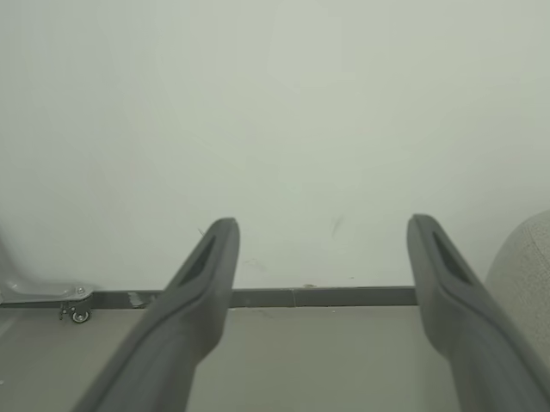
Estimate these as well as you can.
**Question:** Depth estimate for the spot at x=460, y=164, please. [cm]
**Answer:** 74.0

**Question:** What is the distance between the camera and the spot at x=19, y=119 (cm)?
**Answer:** 88.7

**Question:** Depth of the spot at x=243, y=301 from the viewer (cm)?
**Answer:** 96.8

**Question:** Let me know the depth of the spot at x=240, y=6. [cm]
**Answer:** 71.0

